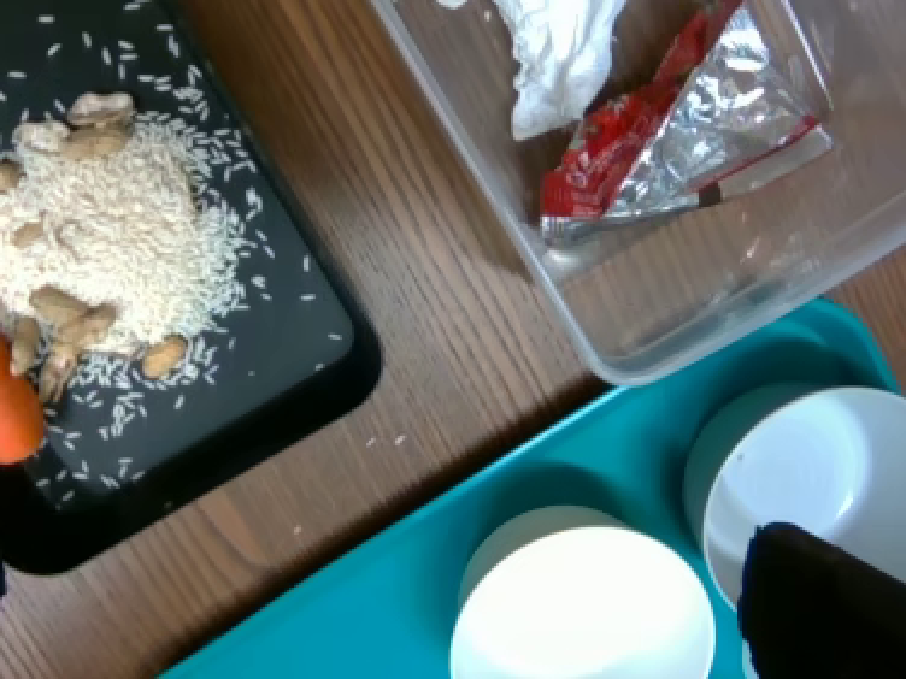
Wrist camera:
In the approach direction, what's the distance between the fingertips and the teal tray at [340, 646]?
(a) 4 cm
(b) 9 cm
(c) 20 cm
-> (c)
Is the teal tray at [340, 646] leftwards compared to the claw?
(a) Yes
(b) No
-> (a)
